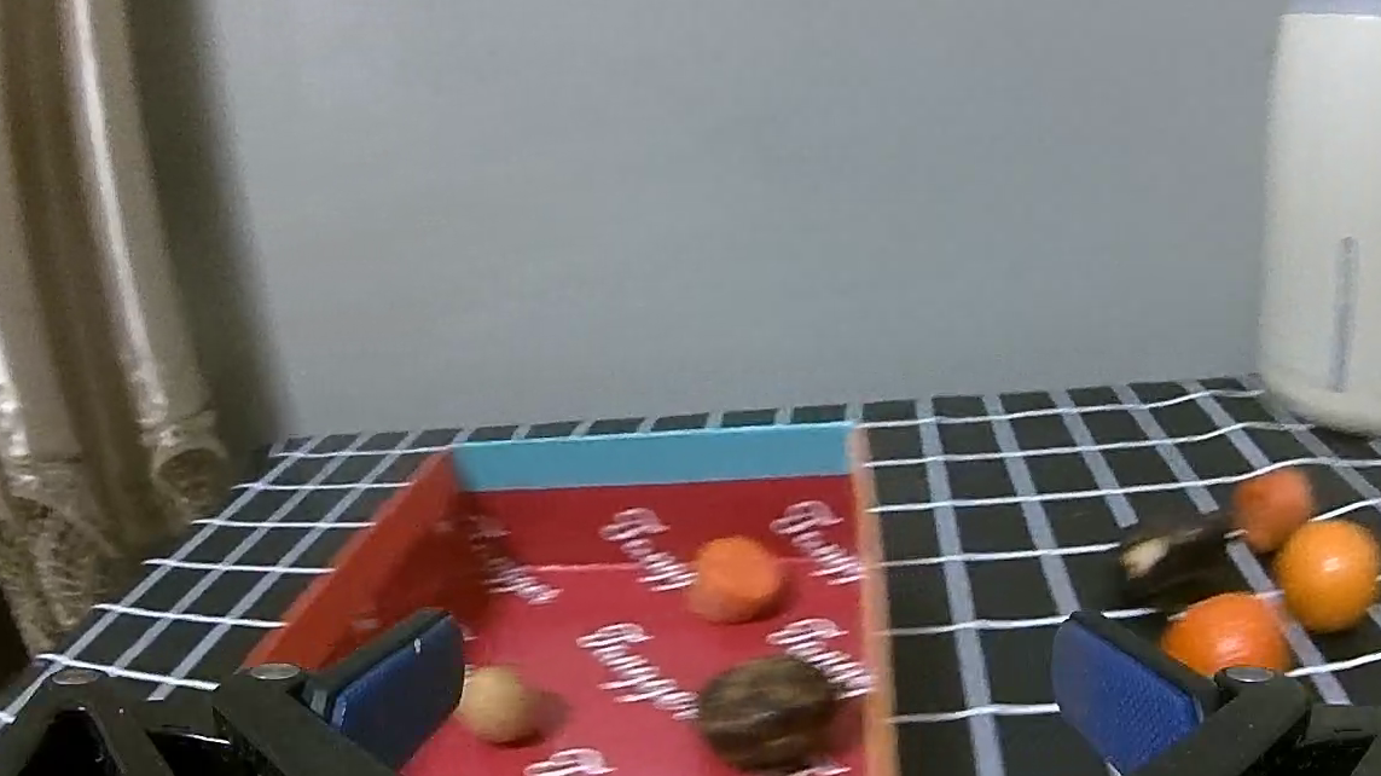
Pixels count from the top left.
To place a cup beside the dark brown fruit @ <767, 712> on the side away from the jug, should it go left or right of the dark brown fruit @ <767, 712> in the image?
left
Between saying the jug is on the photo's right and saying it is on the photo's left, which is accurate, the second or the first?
the first
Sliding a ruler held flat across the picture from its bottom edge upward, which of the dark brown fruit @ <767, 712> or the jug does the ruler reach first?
the dark brown fruit
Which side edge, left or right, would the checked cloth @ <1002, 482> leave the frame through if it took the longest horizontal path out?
left
